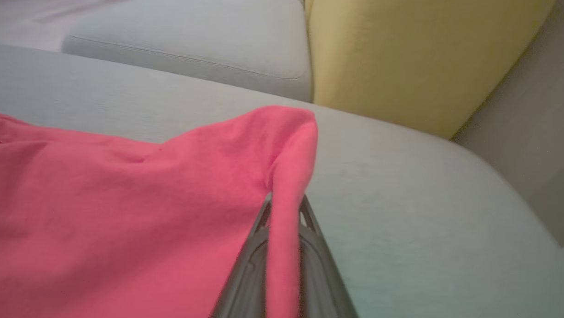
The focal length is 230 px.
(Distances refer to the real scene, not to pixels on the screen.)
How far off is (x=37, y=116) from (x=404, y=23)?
474 mm

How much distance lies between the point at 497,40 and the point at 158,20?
65.6 centimetres

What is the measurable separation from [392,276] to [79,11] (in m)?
2.314

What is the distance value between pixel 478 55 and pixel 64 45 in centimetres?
77.6

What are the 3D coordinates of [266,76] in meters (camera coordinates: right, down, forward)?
(-0.033, -0.175, 0.501)

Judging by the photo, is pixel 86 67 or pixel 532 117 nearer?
pixel 86 67

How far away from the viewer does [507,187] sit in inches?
12.56

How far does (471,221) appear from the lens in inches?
8.70

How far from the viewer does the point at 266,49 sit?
0.552 m

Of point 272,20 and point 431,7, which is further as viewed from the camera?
point 272,20

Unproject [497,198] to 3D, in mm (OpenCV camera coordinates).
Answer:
(275, 50, 275)

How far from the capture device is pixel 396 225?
189 mm

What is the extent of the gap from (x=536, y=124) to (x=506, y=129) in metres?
0.048

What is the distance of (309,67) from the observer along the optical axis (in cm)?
60.9

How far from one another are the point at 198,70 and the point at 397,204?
1.473 feet

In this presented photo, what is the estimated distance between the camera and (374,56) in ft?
1.324

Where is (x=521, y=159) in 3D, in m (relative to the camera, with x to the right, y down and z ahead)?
(0.407, 0.000, 0.369)

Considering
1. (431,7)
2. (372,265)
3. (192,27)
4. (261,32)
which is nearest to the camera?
(372,265)

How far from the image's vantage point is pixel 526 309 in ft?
0.517

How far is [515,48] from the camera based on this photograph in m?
0.370

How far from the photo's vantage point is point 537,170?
34.3 centimetres

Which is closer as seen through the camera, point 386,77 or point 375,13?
point 375,13

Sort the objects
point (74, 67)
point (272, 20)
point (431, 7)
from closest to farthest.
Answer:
point (74, 67) → point (431, 7) → point (272, 20)
